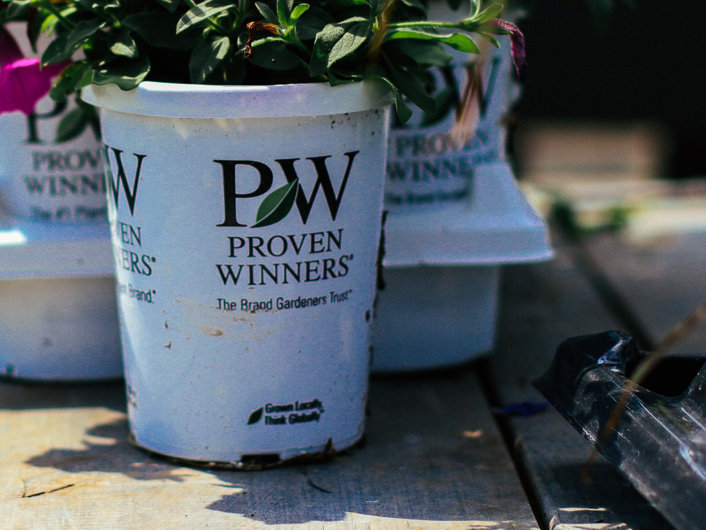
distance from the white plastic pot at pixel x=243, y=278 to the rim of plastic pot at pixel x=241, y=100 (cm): 6.5
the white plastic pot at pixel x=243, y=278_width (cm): 9.0
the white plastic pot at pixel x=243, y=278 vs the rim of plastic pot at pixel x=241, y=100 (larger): white plastic pot
